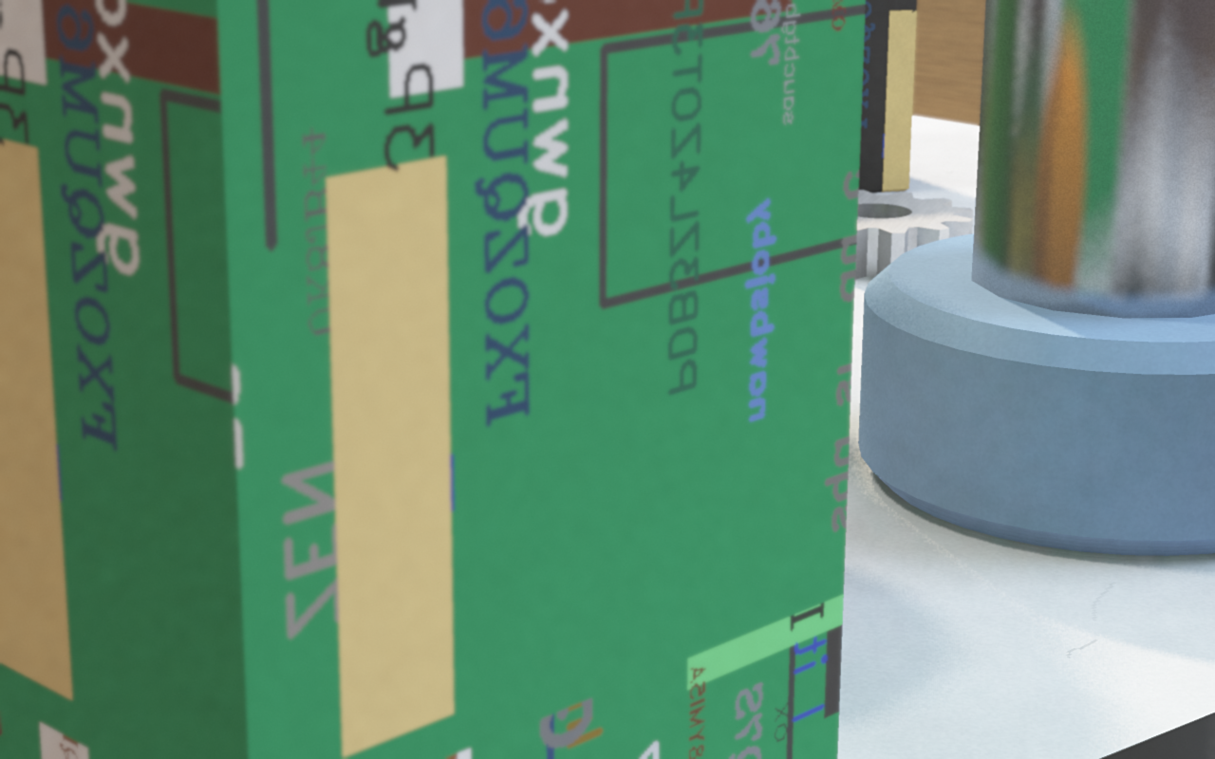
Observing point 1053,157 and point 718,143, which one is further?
point 1053,157

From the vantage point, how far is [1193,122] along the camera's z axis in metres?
0.372

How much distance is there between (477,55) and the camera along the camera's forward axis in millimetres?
156

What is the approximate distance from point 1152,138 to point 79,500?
0.809ft

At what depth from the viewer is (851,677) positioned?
332 millimetres

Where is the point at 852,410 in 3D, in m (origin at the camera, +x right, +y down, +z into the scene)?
(0.046, 0.006, 0.450)

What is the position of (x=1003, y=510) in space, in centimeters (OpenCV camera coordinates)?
(6.3, 2.1, 37.9)

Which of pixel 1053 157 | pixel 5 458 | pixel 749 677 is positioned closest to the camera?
pixel 5 458

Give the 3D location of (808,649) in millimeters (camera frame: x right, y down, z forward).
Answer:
(16, 22, 195)

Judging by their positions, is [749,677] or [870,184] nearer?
[749,677]

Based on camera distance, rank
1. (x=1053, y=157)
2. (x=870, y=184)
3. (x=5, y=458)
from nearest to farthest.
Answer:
(x=5, y=458) → (x=1053, y=157) → (x=870, y=184)

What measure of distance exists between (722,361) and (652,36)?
27 mm

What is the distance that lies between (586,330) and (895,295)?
9.21 inches

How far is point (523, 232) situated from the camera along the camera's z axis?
0.533 feet

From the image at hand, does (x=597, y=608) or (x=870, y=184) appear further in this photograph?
(x=870, y=184)

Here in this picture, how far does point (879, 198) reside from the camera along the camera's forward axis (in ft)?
1.881

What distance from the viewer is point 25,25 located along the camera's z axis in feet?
0.510

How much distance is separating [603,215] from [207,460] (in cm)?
3.4

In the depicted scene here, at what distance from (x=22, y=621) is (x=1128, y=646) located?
0.683ft

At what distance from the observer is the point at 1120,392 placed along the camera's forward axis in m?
0.367

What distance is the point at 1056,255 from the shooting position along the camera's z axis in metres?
0.383

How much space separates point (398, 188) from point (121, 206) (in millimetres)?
17

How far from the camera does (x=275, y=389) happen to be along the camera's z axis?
15.0 centimetres
